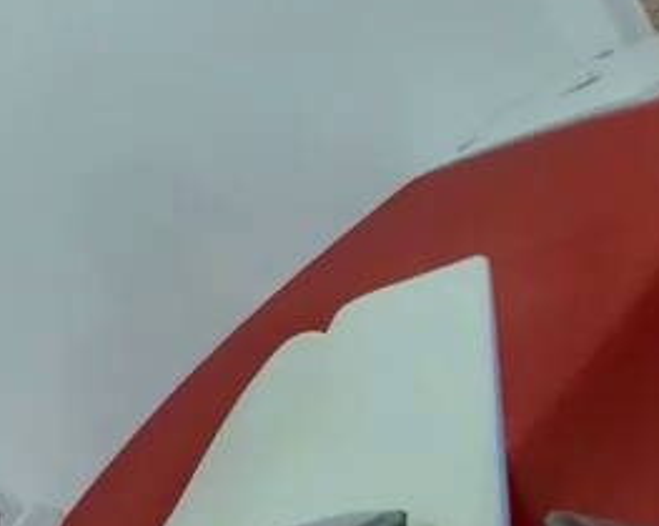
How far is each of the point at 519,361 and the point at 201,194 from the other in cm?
82.1

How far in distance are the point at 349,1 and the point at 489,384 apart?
3.457 ft

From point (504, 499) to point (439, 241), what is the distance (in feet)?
0.996

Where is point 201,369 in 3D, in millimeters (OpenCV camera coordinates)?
(-268, 207, 781)

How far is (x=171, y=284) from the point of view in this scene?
84.8 cm

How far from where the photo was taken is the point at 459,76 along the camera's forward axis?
0.978 m

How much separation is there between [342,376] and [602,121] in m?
0.420

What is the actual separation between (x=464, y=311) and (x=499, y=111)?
1.013 m

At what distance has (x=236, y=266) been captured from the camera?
876mm

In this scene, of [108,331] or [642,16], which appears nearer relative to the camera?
[108,331]

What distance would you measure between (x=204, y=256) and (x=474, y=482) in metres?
0.823

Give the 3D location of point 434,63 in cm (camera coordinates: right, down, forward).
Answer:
(25.0, -54.4, 96.2)

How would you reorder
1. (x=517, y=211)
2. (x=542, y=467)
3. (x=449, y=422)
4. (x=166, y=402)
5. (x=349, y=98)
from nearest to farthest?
(x=542, y=467)
(x=449, y=422)
(x=517, y=211)
(x=166, y=402)
(x=349, y=98)

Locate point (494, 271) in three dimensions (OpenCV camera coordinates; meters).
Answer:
(0.109, 0.004, 0.236)

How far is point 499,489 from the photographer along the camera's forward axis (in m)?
0.099

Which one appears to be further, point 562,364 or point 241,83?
point 241,83

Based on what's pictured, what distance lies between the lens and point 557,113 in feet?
1.827

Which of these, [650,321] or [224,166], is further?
[224,166]

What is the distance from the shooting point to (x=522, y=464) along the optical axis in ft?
0.352

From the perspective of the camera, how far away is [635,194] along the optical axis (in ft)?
0.634

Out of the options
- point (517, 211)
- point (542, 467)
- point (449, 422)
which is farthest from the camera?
point (517, 211)

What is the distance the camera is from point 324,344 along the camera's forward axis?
302 mm

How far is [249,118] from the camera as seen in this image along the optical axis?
2.877ft
